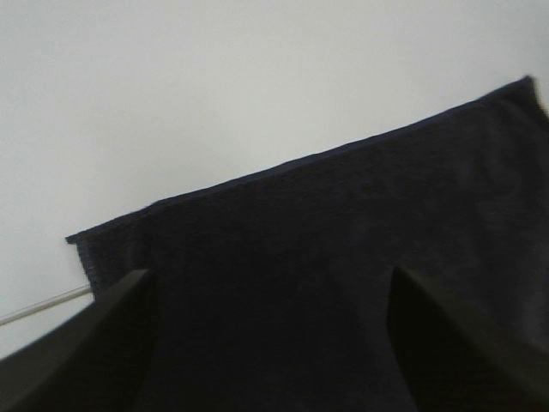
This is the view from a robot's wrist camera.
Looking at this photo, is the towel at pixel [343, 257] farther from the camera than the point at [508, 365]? Yes
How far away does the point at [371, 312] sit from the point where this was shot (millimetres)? 221mm
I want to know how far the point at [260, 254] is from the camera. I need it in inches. 9.1in
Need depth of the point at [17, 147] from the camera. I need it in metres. 0.253m
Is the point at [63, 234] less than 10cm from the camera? No
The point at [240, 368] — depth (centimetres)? 20.0cm
